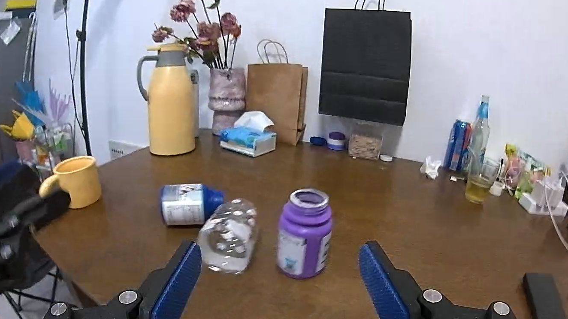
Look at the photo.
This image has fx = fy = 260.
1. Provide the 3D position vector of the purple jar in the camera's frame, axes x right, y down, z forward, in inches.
(1.1, 1.8, 11.2)
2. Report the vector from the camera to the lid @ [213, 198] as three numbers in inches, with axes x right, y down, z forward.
(-3.9, 1.5, 15.0)
